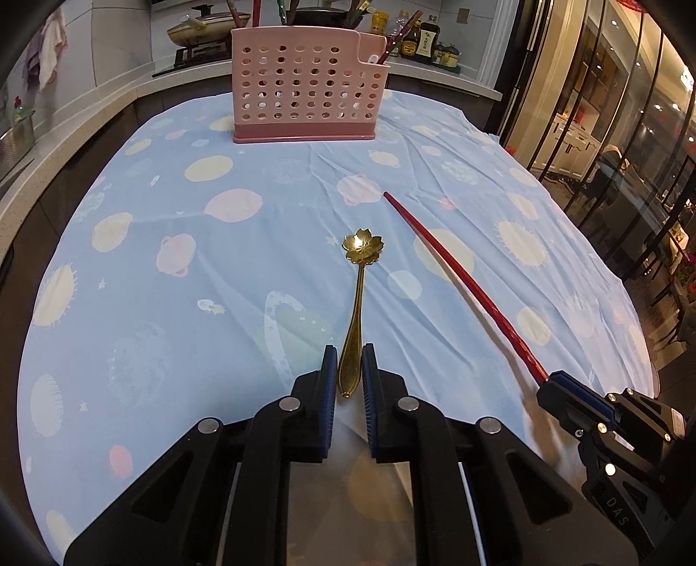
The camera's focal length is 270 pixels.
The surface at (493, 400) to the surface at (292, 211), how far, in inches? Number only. 7.7
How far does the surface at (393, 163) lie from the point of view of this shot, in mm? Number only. 276
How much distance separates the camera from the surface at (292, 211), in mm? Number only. 202
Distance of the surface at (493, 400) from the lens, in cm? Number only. 13.1
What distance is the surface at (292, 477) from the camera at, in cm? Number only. 9.8
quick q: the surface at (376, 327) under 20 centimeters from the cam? yes
